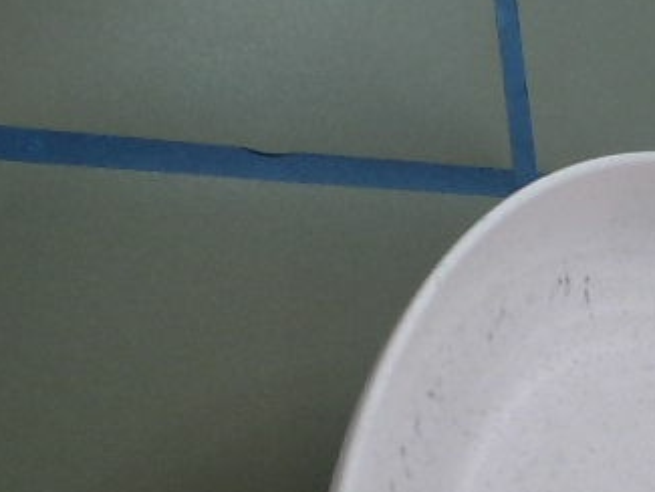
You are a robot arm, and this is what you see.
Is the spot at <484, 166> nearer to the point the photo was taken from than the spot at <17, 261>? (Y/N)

N

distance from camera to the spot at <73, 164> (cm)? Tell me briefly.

Somewhere near 26.3 centimeters.

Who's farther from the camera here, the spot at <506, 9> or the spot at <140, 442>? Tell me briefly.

The spot at <506, 9> sits farther back.

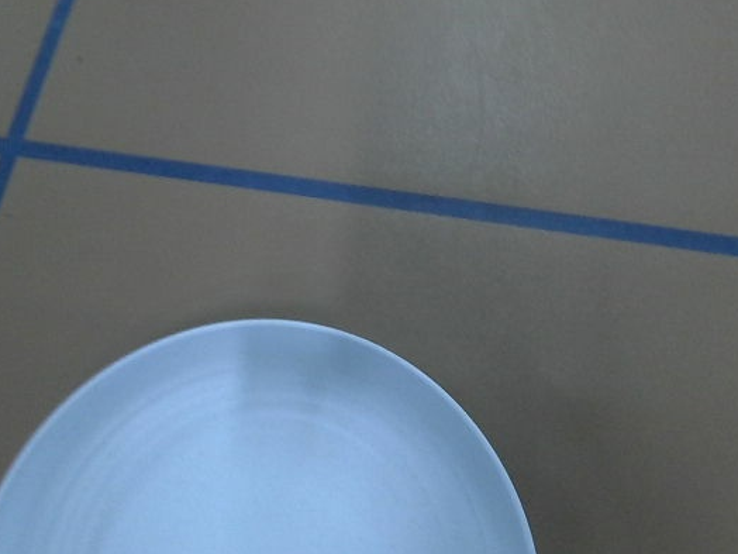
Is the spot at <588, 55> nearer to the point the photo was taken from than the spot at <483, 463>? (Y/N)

N

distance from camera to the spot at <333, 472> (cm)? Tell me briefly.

Somewhere near 28.8 centimeters.

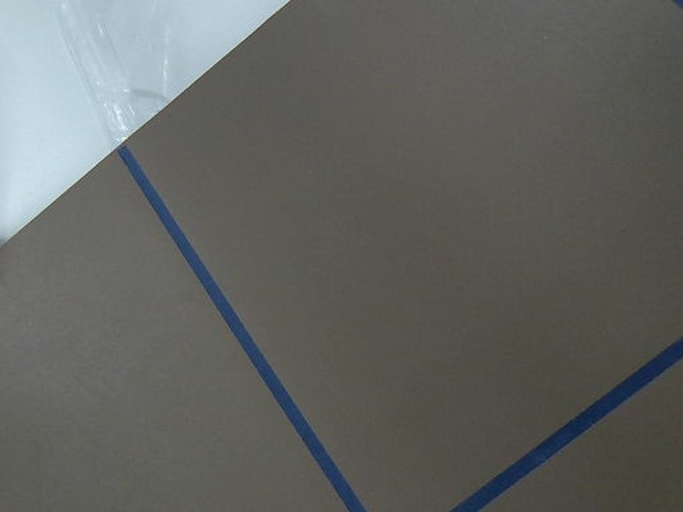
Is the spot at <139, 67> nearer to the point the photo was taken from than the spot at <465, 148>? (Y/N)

N

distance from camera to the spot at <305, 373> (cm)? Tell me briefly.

Somewhere near 45.4 centimeters.

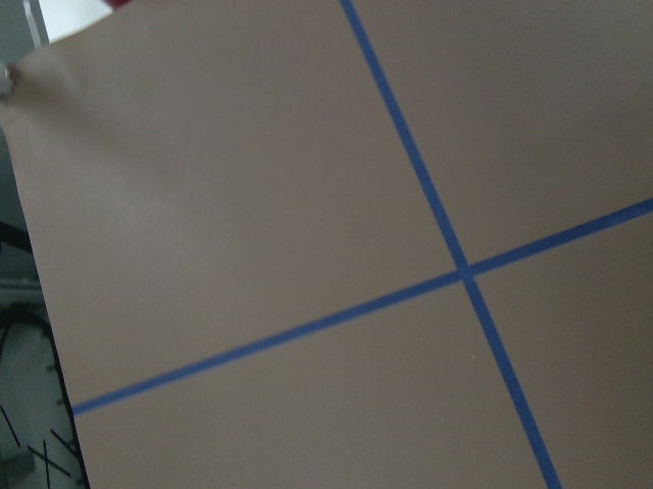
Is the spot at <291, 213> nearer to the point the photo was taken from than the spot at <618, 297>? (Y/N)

N

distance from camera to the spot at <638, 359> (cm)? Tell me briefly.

Somewhere near 35.6 centimeters.

